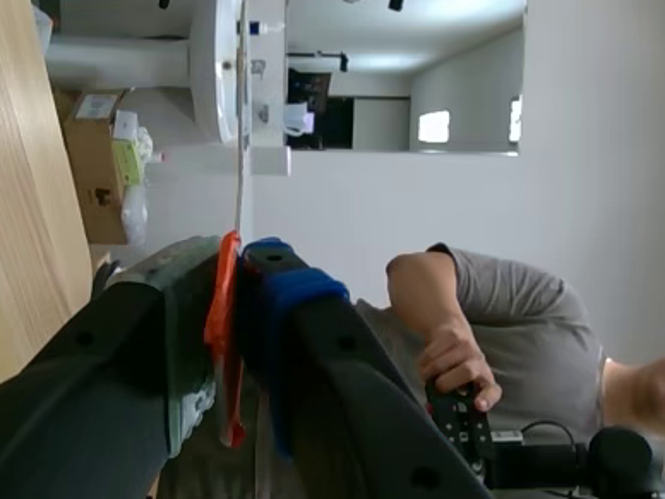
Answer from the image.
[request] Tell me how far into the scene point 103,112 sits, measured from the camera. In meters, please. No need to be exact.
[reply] 1.97 meters
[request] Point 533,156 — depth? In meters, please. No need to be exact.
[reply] 2.45 meters
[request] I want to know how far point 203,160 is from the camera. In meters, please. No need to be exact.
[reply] 2.27 meters
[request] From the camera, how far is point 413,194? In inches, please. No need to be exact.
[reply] 98 inches
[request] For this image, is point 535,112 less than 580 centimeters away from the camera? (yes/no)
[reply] yes
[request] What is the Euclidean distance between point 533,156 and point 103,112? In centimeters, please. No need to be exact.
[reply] 149 centimeters
